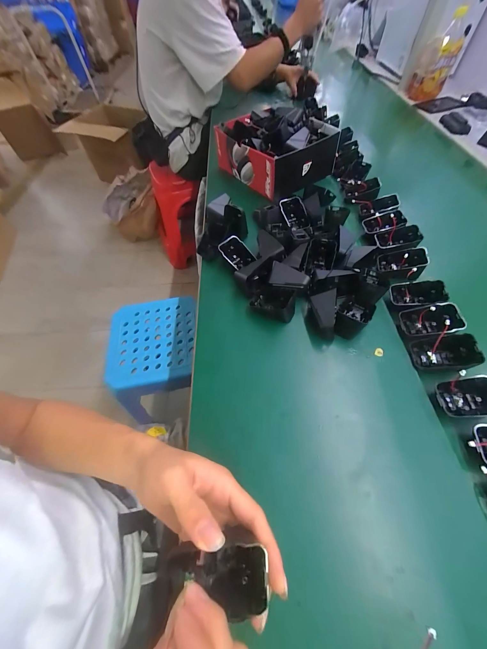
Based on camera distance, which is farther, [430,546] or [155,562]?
[155,562]

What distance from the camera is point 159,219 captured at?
144.2 cm

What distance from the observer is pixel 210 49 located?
72.6 centimetres

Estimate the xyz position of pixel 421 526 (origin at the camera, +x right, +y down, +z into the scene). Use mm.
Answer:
(175, 199, 241)

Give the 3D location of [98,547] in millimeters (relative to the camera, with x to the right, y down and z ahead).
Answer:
(-161, 247, 272)

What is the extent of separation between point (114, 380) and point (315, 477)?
0.556 m

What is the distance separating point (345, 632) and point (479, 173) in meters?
0.965

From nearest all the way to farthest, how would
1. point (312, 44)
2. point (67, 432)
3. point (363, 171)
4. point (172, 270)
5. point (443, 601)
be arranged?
point (443, 601) < point (67, 432) < point (363, 171) < point (312, 44) < point (172, 270)

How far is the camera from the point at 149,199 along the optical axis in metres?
1.350

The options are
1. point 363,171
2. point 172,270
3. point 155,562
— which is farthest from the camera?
point 172,270

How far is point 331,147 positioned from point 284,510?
649 millimetres

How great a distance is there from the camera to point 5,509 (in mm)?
219

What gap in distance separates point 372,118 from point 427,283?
0.978 meters

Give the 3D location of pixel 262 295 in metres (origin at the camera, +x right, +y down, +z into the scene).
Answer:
(0.031, -0.047, 0.400)

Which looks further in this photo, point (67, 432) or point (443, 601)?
point (67, 432)

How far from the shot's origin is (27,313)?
1351 mm

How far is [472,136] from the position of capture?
2.315 ft

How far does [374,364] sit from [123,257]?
1635mm

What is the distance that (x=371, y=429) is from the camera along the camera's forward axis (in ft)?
0.954

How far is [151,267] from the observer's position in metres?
1.494

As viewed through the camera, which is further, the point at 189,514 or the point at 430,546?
the point at 430,546

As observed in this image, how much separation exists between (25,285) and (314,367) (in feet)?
5.752

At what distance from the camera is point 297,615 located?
21.0 centimetres
